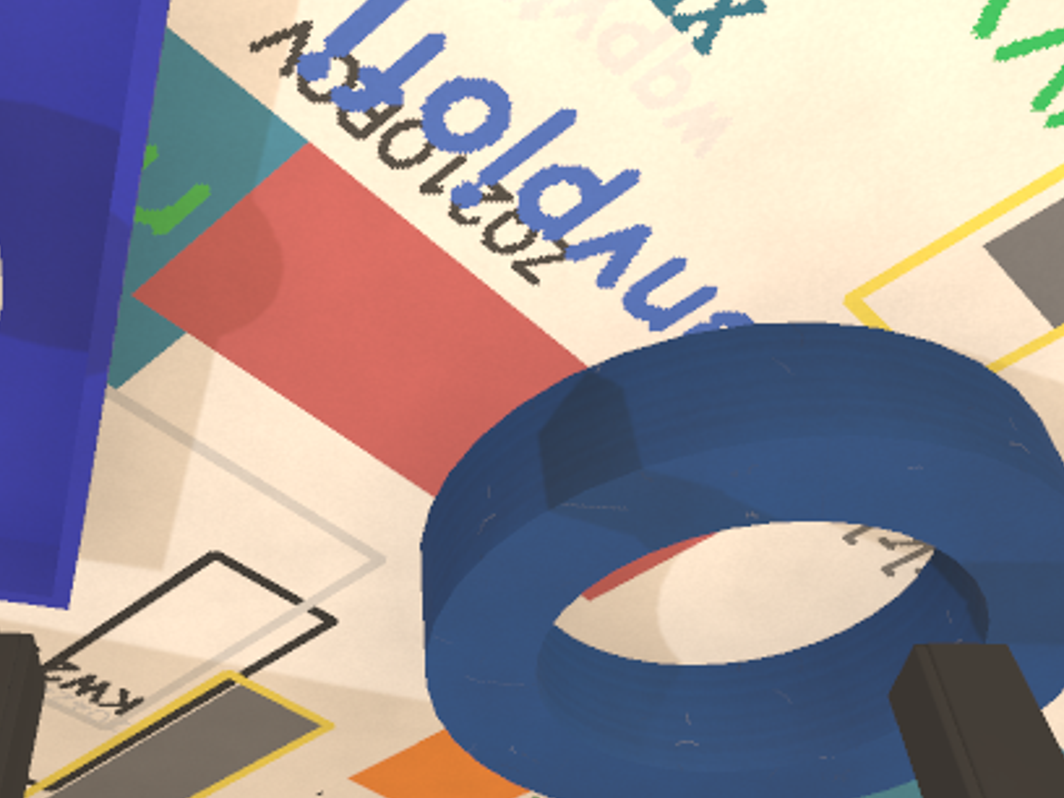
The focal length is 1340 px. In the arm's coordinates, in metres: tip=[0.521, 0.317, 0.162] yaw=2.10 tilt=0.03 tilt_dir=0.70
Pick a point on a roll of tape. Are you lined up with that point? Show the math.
Roll of tape: at (728, 465)
Spot straight below the gripper: (439, 228)
Error right in the picture ≈ 0.043 m
Error up in the picture ≈ -0.024 m
Picture right, in the arm's axes = (cos(yaw), sin(yaw)) = (cos(2.10), sin(2.10)) = (-0.505, 0.863)
Picture up, in the arm's axes = (-sin(yaw), cos(yaw)) = (-0.863, -0.505)
Move = error right · picture right + error up · picture up = 0.043 · (-0.505, 0.863) + (-0.024) · (-0.863, -0.505) = (-0.001, 0.049) m
Goal = tip + move = (0.521, 0.317) + (-0.001, 0.049) = (0.520, 0.366) m
Length of the move = √((-0.001)² + 0.049²) = 0.049 m
Lined up (within 0.02 m)? 0.049 ≥ 0.02, so no
